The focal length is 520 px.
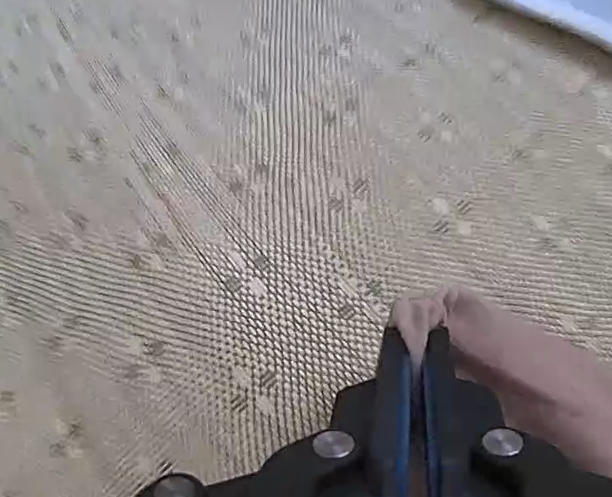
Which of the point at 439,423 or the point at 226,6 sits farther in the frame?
the point at 226,6

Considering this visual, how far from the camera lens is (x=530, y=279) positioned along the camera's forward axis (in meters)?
0.174

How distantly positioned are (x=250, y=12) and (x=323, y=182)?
115 millimetres

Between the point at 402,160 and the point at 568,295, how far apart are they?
3.34 inches

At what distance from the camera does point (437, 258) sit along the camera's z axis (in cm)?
18.5

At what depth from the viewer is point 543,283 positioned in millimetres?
173

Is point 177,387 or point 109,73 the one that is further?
point 109,73

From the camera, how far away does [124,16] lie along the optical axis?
0.875 ft

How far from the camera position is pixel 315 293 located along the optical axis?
18.6cm

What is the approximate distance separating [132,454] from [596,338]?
17.3 cm

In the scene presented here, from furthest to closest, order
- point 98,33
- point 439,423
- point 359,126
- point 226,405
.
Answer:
point 98,33
point 359,126
point 226,405
point 439,423

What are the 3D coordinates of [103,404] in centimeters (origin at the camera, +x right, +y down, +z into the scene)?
(-8.0, 6.0, 18.1)

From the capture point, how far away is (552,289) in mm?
171

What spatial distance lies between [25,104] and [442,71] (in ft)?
0.739

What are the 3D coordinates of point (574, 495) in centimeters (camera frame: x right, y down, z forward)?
(3.9, 4.0, 6.5)

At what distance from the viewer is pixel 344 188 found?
0.202 m

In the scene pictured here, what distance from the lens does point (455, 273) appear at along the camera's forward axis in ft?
0.593

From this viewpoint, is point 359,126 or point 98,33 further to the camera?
point 98,33

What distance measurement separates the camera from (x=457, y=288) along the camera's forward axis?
0.174 meters

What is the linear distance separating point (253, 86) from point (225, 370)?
0.420ft

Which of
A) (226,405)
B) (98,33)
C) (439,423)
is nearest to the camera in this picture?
(439,423)

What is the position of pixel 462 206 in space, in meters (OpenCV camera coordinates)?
(0.060, -0.016, 0.192)

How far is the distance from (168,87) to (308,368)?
0.493 feet
